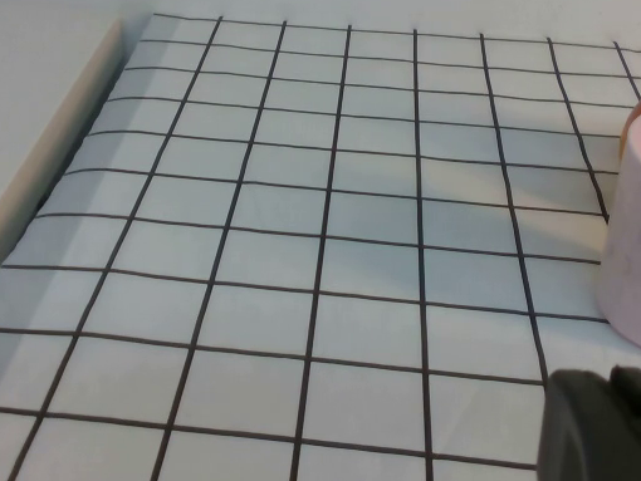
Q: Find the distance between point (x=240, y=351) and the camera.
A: Estimated at 31.6 centimetres.
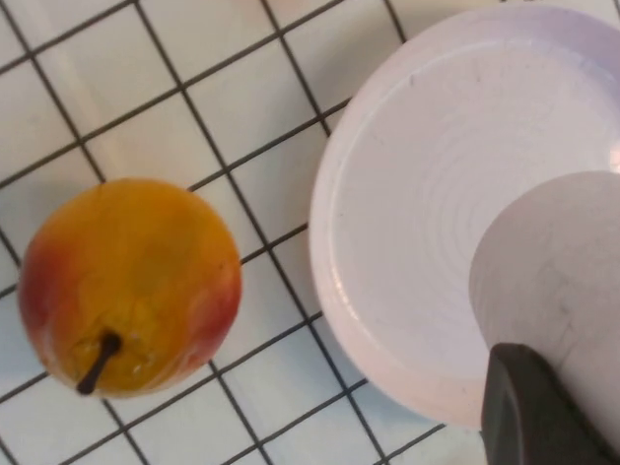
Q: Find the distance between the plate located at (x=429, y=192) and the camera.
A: Estimated at 28.5 centimetres.
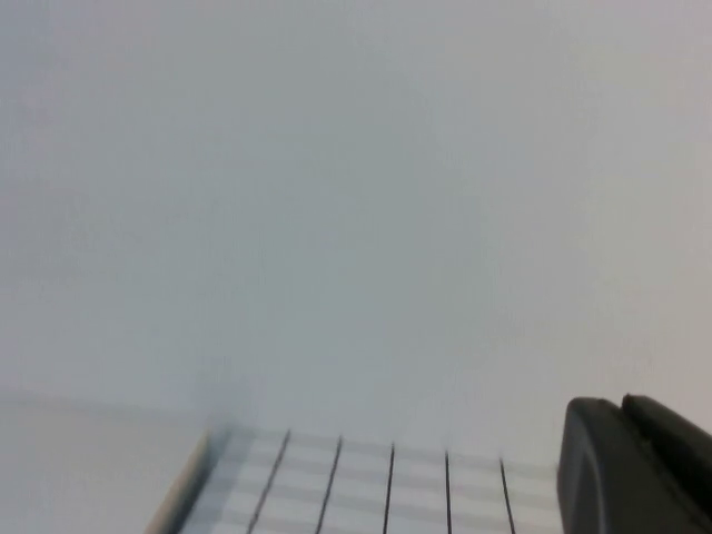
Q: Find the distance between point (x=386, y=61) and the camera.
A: Estimated at 49.3 centimetres.
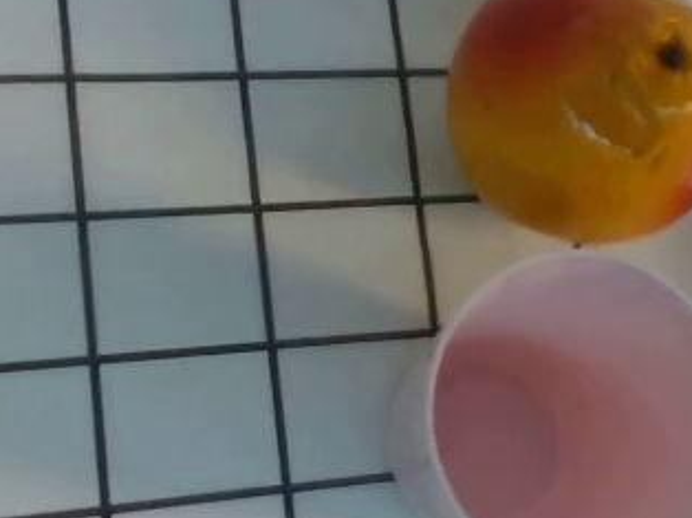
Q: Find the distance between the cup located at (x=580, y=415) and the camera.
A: Estimated at 38.6 centimetres.
